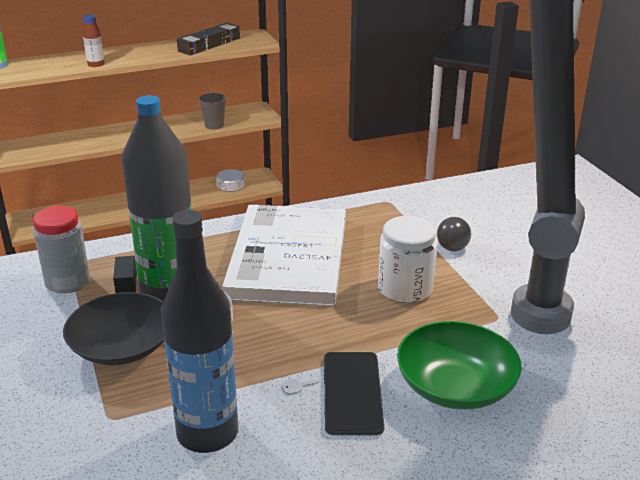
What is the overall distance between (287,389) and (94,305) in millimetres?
312

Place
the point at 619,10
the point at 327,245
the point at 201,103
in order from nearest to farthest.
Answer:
the point at 327,245, the point at 619,10, the point at 201,103

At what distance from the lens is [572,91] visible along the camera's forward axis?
1.009 m

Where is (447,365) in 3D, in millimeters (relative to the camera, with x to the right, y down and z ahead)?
(170, 168, 1101)

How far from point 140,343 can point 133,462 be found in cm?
21.4

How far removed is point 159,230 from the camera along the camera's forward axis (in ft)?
3.727

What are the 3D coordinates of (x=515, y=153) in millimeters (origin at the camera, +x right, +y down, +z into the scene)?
(756, -335, 3184)

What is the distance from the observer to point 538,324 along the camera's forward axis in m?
1.153

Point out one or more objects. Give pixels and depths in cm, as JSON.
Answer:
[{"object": "bowl", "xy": [115, 328], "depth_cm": 116.5}, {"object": "book", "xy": [287, 255], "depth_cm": 129.0}]

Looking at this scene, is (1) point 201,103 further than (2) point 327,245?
Yes

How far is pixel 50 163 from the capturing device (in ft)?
6.967

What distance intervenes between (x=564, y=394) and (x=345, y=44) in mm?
3427

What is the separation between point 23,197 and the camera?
287.7cm

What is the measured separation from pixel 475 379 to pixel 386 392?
0.392 feet

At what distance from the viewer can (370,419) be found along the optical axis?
100.9cm

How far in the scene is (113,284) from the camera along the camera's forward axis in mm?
1264

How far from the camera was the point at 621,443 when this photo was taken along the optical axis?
3.240ft

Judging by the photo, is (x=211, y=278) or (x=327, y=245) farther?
(x=327, y=245)
